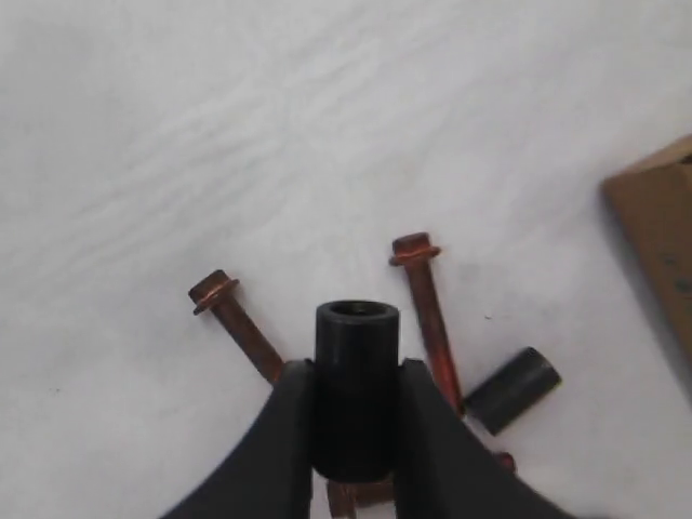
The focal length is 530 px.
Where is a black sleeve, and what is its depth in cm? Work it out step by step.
Position in the image: (357, 334)
Opposite edges: (354, 482), (357, 300)
Size in pixels = sqrt((357 - 354)^2 + (482 - 300)^2) = 182 px
Real size: about 3.8 cm
Depth = focal length * real size / size in pixels = 530 * 3.8 / 182 = 11.1 cm
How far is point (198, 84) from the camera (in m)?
0.202
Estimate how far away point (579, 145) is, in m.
0.199
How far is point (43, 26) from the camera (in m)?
0.199
